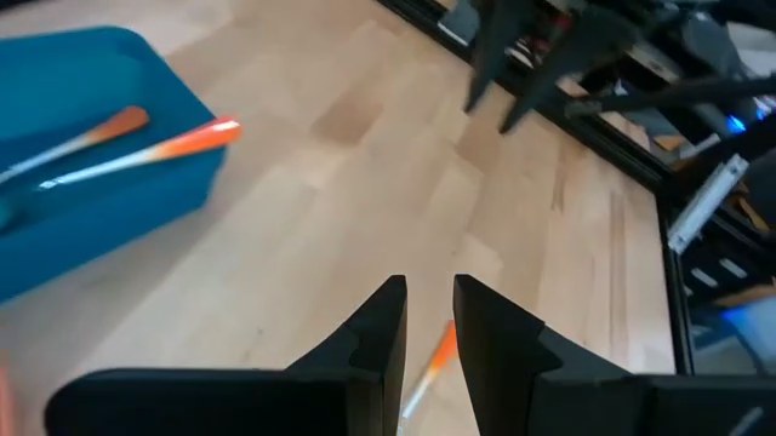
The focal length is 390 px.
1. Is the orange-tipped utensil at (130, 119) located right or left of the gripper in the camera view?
left
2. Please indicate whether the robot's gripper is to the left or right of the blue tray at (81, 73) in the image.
right
